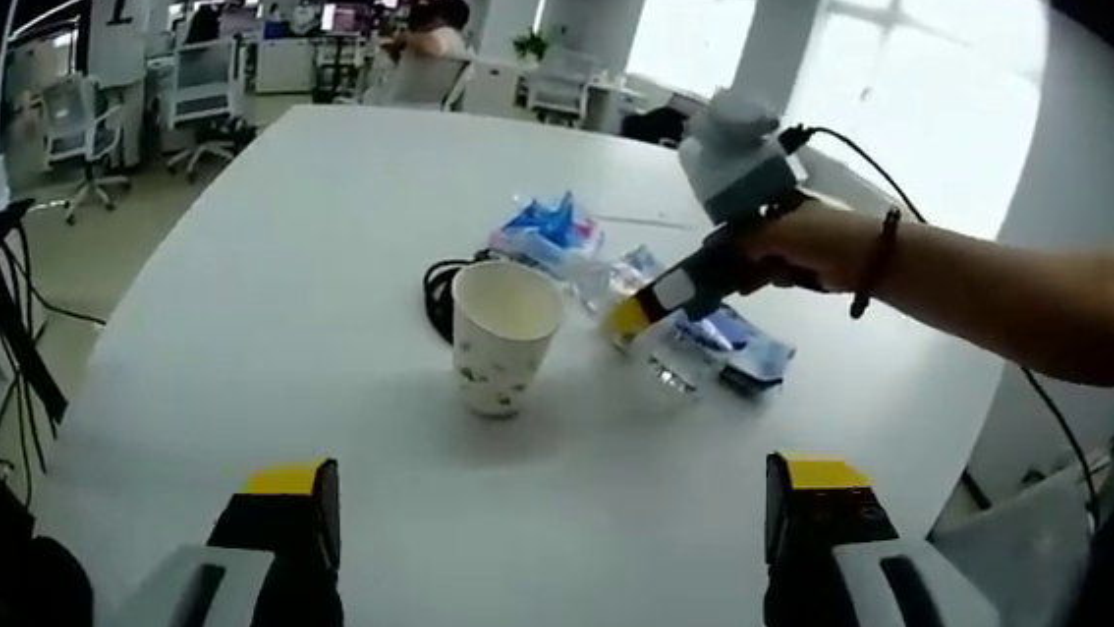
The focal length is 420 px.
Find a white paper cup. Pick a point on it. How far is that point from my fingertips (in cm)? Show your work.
Where the fingertips would meet: pixel (530, 447), depth ~ 12.4 cm
White paper cup: pixel (509, 307), depth ~ 26.0 cm
Ahead = object depth - fingertip depth = 26.0 - 12.4 = 13.6 cm
Right of the fingertips ~ -1.6 cm
Down from the fingertips ~ -3.7 cm
Straight-line distance = sqrt(ahead**2 + right**2 + down**2) = sqrt(13.6**2 + (-1.6)**2 + (-3.7)**2) = 14.2 cm
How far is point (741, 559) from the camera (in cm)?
19.7
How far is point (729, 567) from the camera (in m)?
0.19
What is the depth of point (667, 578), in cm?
18.4
